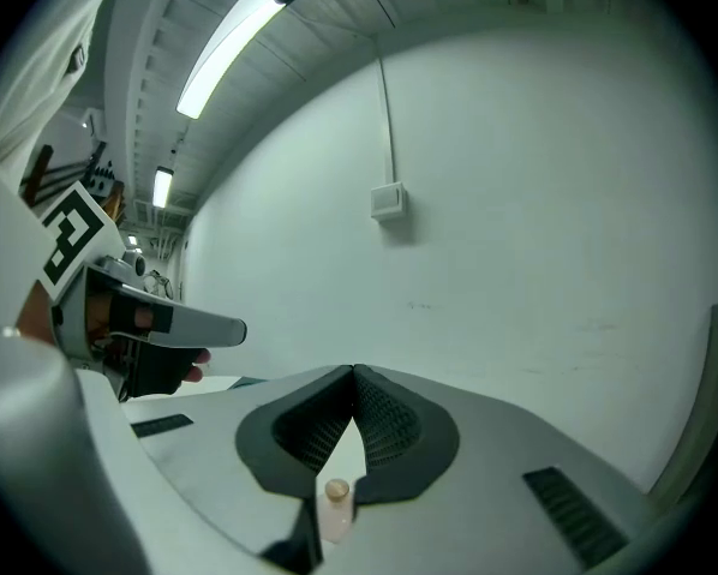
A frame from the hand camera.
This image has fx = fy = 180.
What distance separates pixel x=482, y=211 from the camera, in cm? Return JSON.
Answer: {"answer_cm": 36.3}
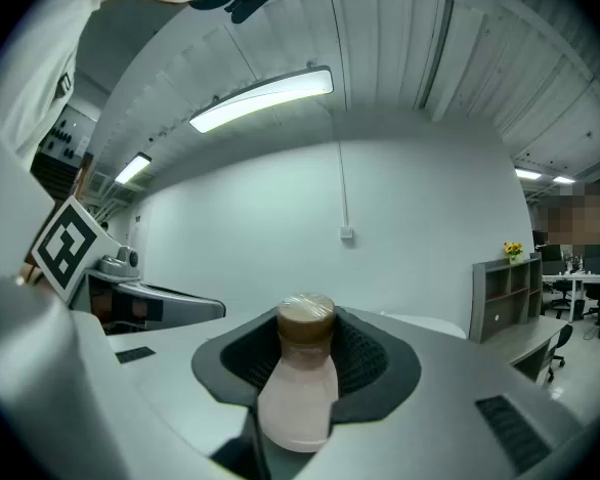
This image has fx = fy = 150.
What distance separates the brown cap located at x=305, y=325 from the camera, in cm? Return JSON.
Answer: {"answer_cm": 8.3}
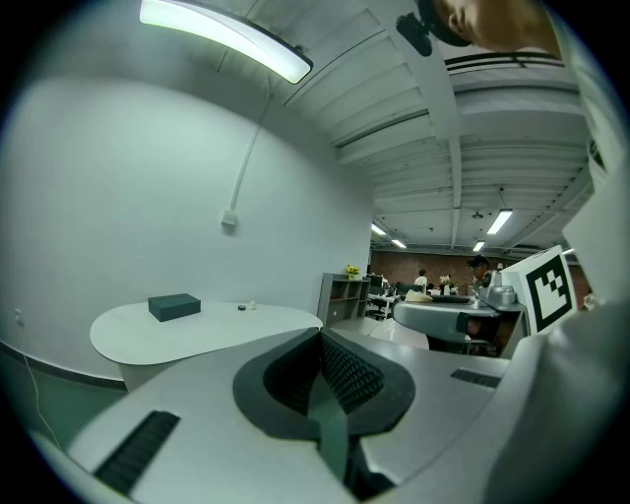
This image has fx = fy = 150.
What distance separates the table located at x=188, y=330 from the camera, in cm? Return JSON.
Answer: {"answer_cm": 49.5}
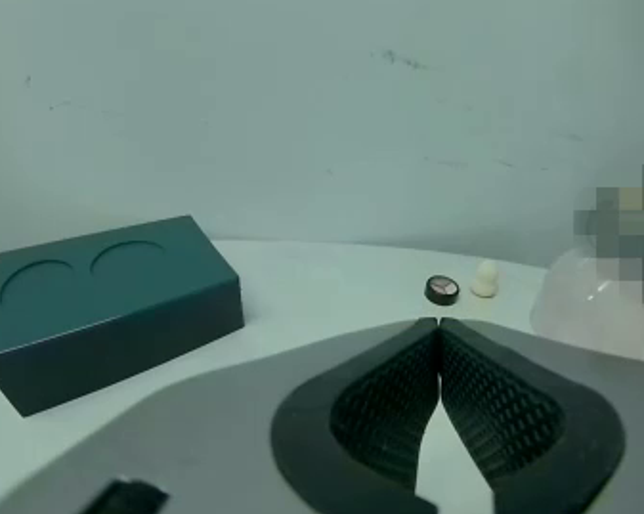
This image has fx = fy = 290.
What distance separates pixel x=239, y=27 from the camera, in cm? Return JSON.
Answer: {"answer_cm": 32.9}
